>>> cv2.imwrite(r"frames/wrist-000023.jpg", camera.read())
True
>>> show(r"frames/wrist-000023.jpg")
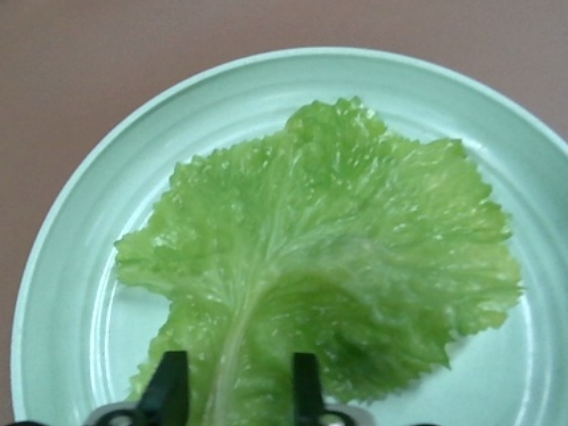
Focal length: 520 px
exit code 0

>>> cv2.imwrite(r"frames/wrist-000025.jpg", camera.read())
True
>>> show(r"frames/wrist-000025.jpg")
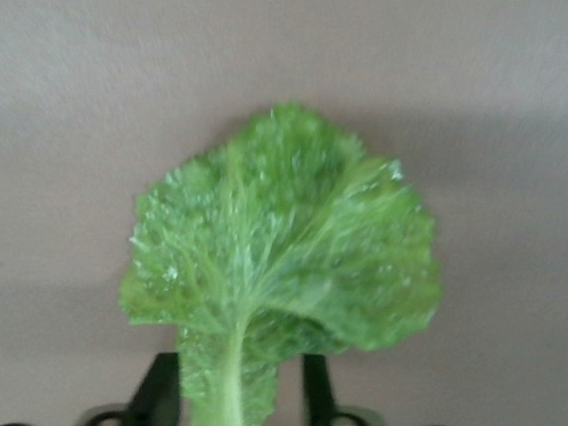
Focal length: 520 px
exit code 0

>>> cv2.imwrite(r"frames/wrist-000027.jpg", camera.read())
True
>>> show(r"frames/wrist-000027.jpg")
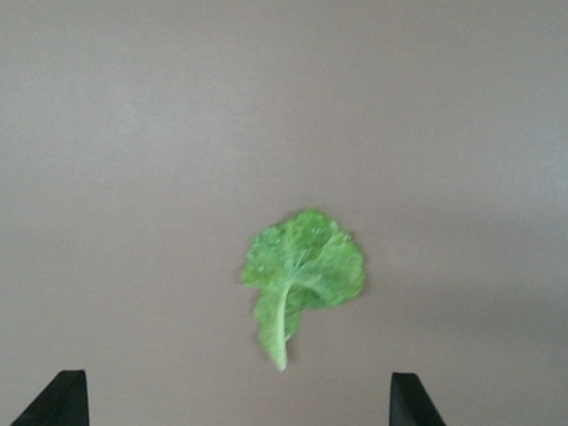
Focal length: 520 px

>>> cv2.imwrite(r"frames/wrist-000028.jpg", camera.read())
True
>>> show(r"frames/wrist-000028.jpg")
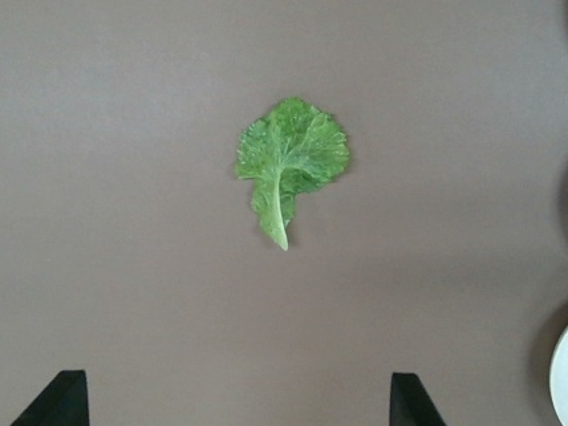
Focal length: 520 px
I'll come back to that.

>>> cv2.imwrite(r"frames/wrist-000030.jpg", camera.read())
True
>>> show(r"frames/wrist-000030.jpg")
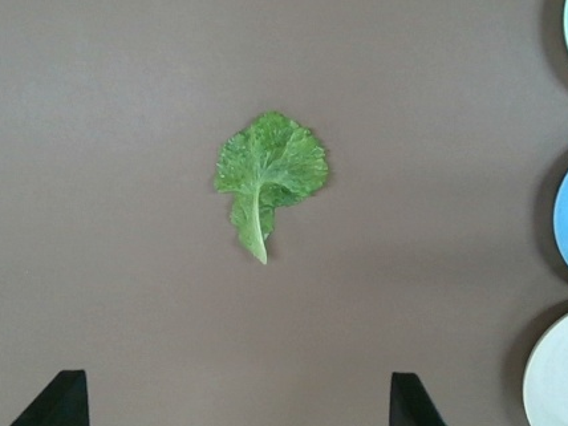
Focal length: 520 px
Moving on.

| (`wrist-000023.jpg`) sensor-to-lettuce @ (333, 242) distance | 6.4 in |
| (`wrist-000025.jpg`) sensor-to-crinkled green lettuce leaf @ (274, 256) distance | 8.0 in |
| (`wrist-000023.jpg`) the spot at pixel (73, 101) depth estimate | 9.1 in |
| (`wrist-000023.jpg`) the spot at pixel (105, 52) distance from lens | 9.5 in |
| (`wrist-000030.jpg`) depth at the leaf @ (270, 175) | 23.3 in |
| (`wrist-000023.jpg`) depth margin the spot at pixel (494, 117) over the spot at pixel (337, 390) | 1.4 in |
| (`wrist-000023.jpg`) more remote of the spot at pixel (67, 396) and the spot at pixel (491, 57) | The spot at pixel (491, 57) |
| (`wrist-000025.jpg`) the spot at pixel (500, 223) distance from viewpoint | 9.2 in |
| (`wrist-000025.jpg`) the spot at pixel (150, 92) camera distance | 8.3 in |
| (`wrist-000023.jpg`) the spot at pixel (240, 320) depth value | 6.2 in |
